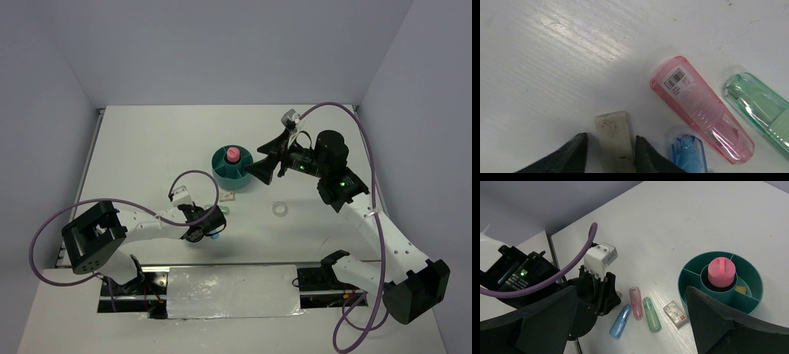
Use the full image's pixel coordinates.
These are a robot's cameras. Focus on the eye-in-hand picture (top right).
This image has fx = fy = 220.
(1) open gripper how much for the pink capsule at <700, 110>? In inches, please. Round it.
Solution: around 1 in
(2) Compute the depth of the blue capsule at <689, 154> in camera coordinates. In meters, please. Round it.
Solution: around 0.14 m
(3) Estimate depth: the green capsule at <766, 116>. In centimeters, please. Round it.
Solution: around 14 cm
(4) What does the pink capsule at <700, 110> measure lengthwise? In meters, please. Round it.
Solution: around 0.09 m
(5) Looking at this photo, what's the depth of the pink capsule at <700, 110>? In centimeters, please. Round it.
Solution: around 14 cm
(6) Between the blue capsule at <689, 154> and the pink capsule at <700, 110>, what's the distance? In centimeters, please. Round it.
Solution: around 3 cm
